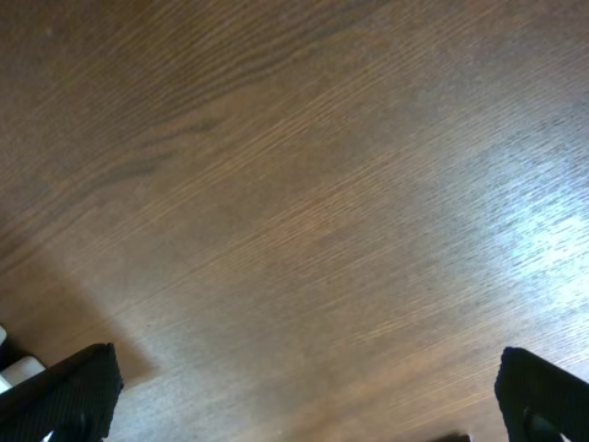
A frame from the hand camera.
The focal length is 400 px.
Input: From the camera, how far is point (491, 190) in cm? Return JSON.
Output: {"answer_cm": 24.4}
Input: I need the actual distance from point (368, 322) to point (324, 165), not the on-screen one. Use cm. Return JSON.
Output: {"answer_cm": 12.4}
Input: Is point (368, 322) less than 50 cm from the camera? Return JSON.
Output: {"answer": true}
Input: What depth does the camera see point (309, 225) at in cm? Return JSON.
Output: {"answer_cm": 26.6}
Input: How much more distant than point (463, 292) is point (195, 421) in cm? Return JSON.
Output: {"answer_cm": 7.8}
Input: For this image, determine the depth of point (9, 27). Use cm. Return JSON.
Output: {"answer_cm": 23.3}
Input: Find the real distance, not the image one, between point (463, 292) and point (195, 421). Use cm. Return JSON.
Output: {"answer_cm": 25.4}
